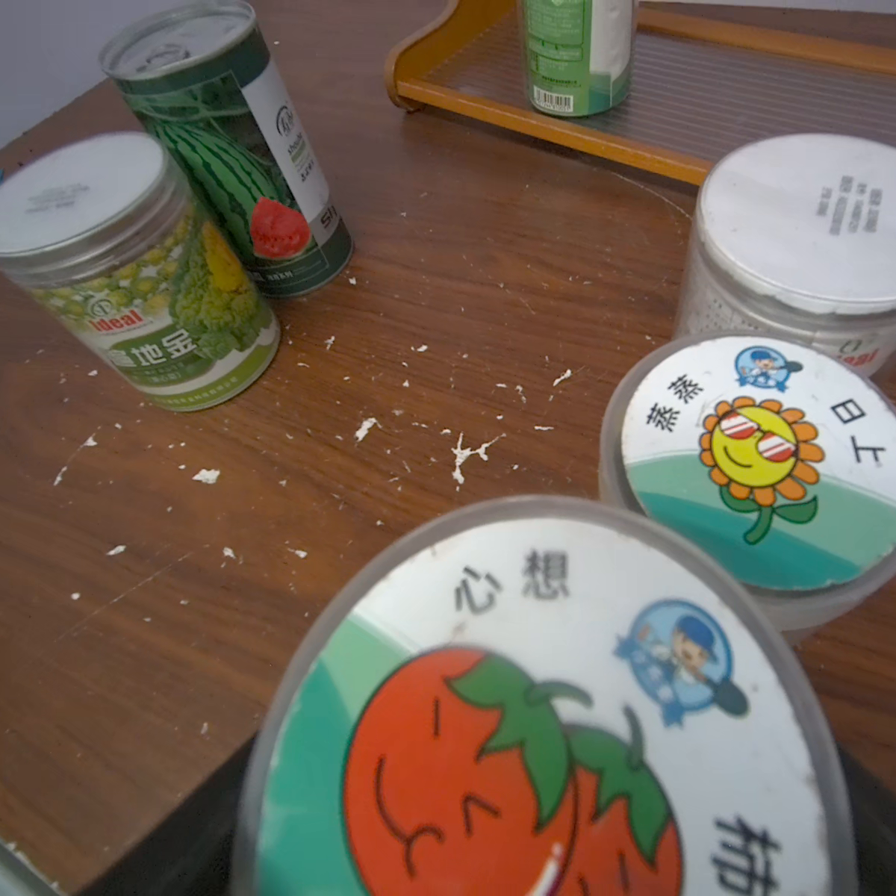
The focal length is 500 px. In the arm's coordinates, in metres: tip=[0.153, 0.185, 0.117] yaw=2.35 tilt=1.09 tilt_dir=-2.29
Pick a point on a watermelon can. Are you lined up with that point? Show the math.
Watermelon can: at (189, 66)
Going straight down, the gripper lands at: (518, 737)
Error right in the picture ≈ -0.149 m
Error up in the picture ≈ 0.252 m
Picture right, in the arm's axes = (cos(yaw), sin(yaw)) = (cos(2.35), sin(2.35)) = (-0.703, 0.711)
Picture up, in the arm's axes = (-sin(yaw), cos(yaw)) = (-0.711, -0.703)
Move = error right · picture right + error up · picture up = -0.149 · (-0.703, 0.711) + 0.252 · (-0.711, -0.703) = (-0.074, -0.283) m
New position = tip + move = (0.153, 0.185) + (-0.074, -0.283) = (0.079, -0.098) m
Length of the move = √((-0.074)² + (-0.283)²) = 0.293 m
Lined up (within 0.02 m)? 0.293 ≥ 0.02, so no
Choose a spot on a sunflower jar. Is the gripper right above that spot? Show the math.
Sunflower jar: at (756, 446)
Going straight down, the gripper lands at: (518, 737)
Error right in the picture ≈ 0.065 m
Error up in the picture ≈ 0.070 m
Picture right, in the arm's axes = (cos(yaw), sin(yaw)) = (cos(2.35), sin(2.35)) = (-0.703, 0.711)
Picture up, in the arm's axes = (-sin(yaw), cos(yaw)) = (-0.711, -0.703)
Move = error right · picture right + error up · picture up = 0.065 · (-0.703, 0.711) + 0.070 · (-0.711, -0.703) = (-0.095, -0.003) m
New position = tip + move = (0.153, 0.185) + (-0.095, -0.003) = (0.058, 0.182) m
Length of the move = √((-0.095)² + (-0.003)²) = 0.095 m
Lined up (within 0.02 m)? 0.095 ≥ 0.02, so no
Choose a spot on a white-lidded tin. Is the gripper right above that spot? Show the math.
White-lidded tin: at (835, 234)
Going straight down, the gripper lands at: (518, 737)
Error right in the picture ≈ 0.104 m
Error up in the picture ≈ 0.136 m
Picture right, in the arm's axes = (cos(yaw), sin(yaw)) = (cos(2.35), sin(2.35)) = (-0.703, 0.711)
Picture up, in the arm's axes = (-sin(yaw), cos(yaw)) = (-0.711, -0.703)
Move = error right · picture right + error up · picture up = 0.104 · (-0.703, 0.711) + 0.136 · (-0.711, -0.703) = (-0.170, -0.022) m
New position = tip + move = (0.153, 0.185) + (-0.170, -0.022) = (-0.017, 0.163) m
Length of the move = √((-0.170)² + (-0.022)²) = 0.171 m
Lined up (within 0.02 m)? 0.171 ≥ 0.02, so no
